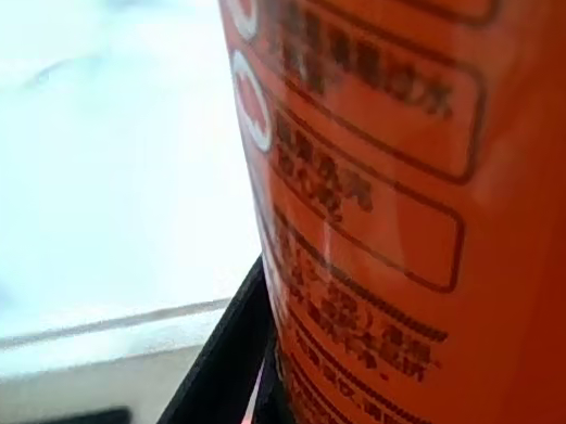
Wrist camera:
Is the surface at (82, 86) farther from the camera than the surface at (70, 407)? Return JSON.
=> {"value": false}
Determine whether the surface at (131, 413) is positioned at a distance of less than 48 cm from the camera. Return JSON.
=> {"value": false}
I'm trying to tell which is farther from the camera, the surface at (61, 62) or the surface at (178, 192). Return JSON.
=> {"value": "surface at (178, 192)"}
